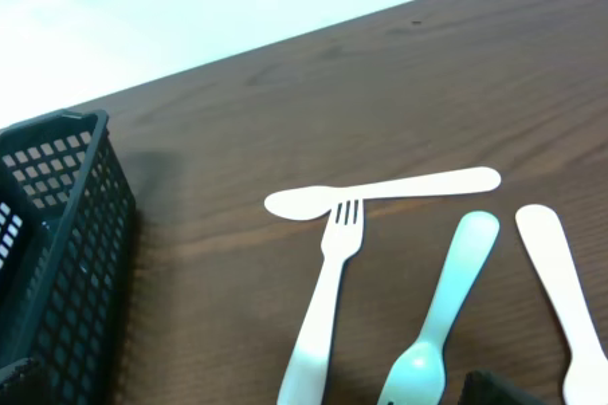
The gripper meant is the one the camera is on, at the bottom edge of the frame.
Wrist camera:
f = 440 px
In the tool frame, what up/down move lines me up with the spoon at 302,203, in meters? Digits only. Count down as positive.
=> +0.041
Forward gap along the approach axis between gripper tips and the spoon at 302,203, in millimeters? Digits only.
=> 242
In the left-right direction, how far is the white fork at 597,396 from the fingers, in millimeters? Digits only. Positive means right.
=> +153
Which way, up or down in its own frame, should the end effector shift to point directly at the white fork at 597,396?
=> down
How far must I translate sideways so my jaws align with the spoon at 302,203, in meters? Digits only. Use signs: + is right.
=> +0.036
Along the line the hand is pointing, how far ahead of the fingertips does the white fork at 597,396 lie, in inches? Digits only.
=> 2.9
